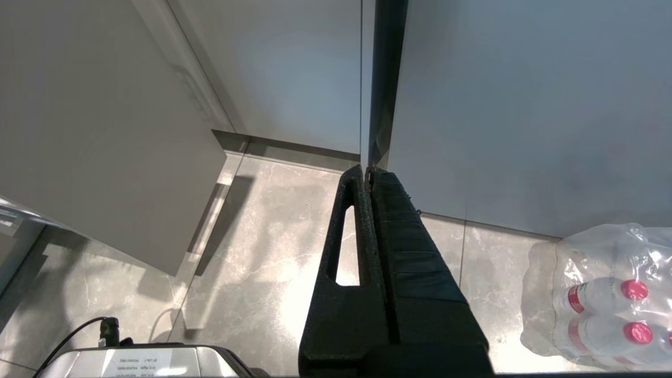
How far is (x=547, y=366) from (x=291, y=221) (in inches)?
25.48

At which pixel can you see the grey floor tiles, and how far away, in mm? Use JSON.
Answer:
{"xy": [264, 253], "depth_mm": 830}

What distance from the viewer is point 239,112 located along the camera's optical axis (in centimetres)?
78.2

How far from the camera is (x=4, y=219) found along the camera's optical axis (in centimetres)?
75.6

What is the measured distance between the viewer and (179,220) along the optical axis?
0.69 metres

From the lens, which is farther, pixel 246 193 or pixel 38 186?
pixel 246 193

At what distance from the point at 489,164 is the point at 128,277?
0.83m

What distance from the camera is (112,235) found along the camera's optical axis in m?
0.53

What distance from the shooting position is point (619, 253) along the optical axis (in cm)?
58.9

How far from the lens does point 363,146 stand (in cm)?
78.5

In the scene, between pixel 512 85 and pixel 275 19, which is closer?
pixel 512 85

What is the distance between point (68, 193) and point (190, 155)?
27.0cm

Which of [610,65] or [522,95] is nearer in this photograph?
[610,65]

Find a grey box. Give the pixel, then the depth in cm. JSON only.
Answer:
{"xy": [150, 363], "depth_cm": 50.0}

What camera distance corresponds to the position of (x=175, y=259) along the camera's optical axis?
2.326 ft

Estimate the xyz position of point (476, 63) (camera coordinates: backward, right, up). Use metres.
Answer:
(-0.426, 0.176, 0.158)

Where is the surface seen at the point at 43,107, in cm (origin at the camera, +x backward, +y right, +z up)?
(-39.4, -33.4, 9.2)

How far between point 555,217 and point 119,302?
0.98 metres

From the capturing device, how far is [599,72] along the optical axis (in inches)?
15.55
